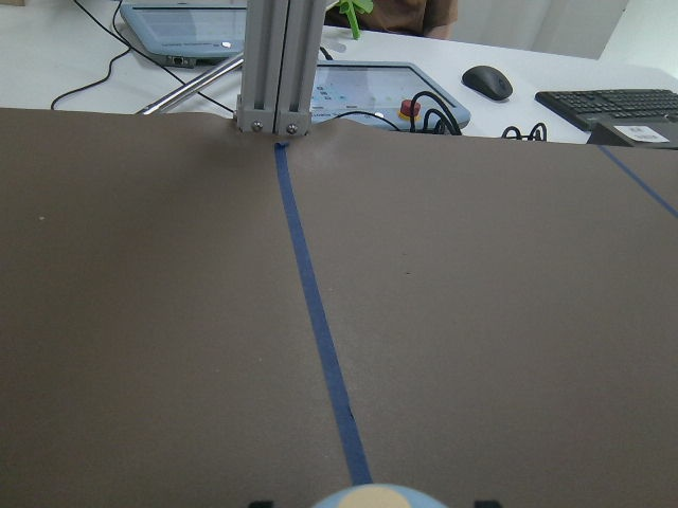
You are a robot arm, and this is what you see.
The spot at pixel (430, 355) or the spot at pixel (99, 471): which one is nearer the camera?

It looks like the spot at pixel (99, 471) is nearer.

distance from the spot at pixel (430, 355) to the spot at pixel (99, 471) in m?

0.184 meters

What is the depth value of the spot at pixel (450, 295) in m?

About 0.341 meters.

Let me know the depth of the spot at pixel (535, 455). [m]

0.259 meters from the camera.

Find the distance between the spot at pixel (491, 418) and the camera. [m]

It's about 0.271 meters away.

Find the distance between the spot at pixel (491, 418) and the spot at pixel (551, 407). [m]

Straight line: 0.041 meters.

